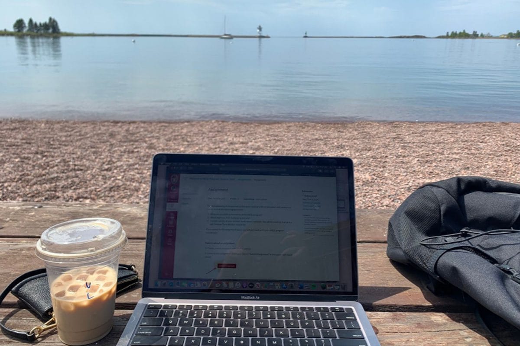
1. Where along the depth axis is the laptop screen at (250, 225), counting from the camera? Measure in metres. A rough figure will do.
0.76 metres
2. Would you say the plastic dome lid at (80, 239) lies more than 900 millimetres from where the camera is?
no
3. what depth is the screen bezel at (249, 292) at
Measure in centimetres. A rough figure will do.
73 centimetres
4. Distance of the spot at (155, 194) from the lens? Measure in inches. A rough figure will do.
30 inches
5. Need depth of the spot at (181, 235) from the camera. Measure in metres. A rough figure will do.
0.75 metres
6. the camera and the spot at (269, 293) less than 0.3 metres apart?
no
